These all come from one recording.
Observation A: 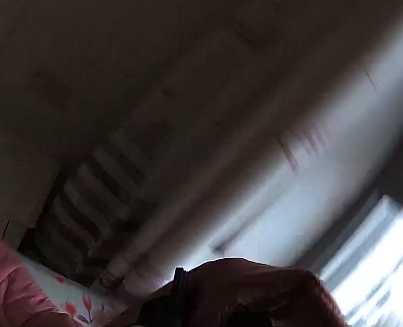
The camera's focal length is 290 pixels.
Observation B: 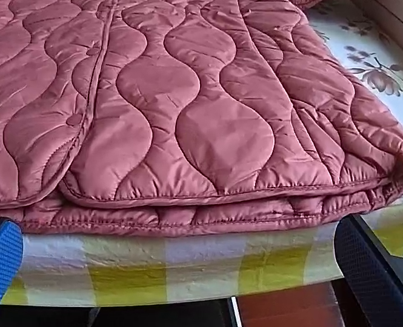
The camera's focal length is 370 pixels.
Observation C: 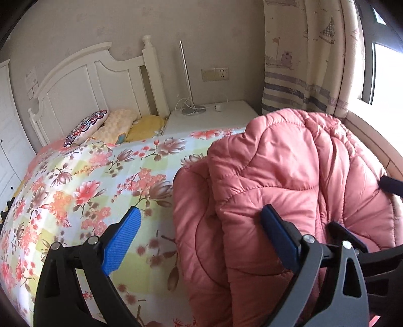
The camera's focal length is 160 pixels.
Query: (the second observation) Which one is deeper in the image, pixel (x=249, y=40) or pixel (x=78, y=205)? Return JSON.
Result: {"answer": "pixel (x=249, y=40)"}
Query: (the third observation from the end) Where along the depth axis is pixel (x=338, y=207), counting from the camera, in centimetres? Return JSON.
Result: {"answer_cm": 68.6}
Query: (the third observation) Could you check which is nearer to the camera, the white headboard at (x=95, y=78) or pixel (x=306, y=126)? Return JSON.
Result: {"answer": "pixel (x=306, y=126)"}
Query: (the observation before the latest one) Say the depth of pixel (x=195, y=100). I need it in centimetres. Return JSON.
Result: {"answer_cm": 31.2}
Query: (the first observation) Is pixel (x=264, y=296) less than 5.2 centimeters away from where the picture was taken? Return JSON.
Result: {"answer": false}
